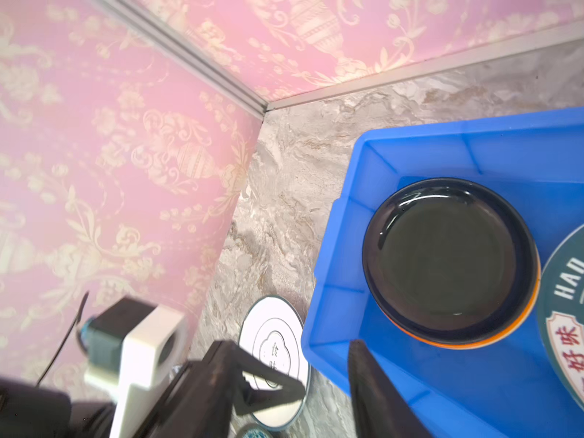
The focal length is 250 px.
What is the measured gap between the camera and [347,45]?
397mm

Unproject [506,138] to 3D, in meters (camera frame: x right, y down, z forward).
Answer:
(0.170, -0.060, 0.195)

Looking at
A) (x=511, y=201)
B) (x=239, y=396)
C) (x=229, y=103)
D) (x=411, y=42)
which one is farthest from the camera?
(x=229, y=103)

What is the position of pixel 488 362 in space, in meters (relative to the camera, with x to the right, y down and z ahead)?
(0.184, 0.125, 0.233)

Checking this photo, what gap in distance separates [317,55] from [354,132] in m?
0.155

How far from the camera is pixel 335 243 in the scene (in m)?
0.278

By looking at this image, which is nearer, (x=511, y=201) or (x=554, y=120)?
(x=554, y=120)

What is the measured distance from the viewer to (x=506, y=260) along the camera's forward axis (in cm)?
21.0

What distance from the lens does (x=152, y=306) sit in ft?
0.538

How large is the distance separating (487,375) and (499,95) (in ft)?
0.911

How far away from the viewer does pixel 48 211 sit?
0.474 m

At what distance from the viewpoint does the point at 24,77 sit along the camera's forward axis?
0.423 m

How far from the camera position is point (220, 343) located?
0.762 feet

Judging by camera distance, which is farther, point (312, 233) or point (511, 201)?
point (312, 233)

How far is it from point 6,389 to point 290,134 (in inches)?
20.19

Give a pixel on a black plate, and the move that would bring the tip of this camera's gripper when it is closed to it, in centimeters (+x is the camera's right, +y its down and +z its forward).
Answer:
[447,257], offset (15.7, -1.2, 15.2)

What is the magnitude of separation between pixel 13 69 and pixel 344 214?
0.602 meters

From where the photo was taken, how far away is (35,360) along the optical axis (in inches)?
19.75
